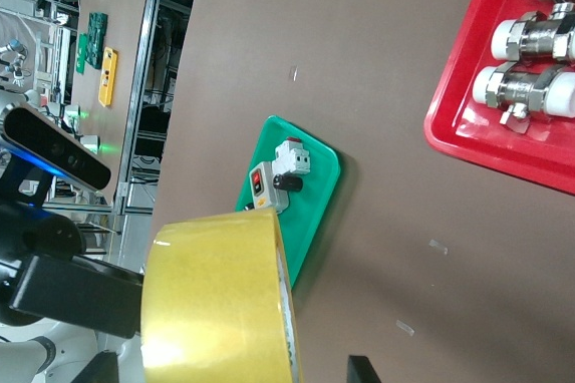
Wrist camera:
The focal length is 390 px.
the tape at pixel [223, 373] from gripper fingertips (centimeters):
4.2
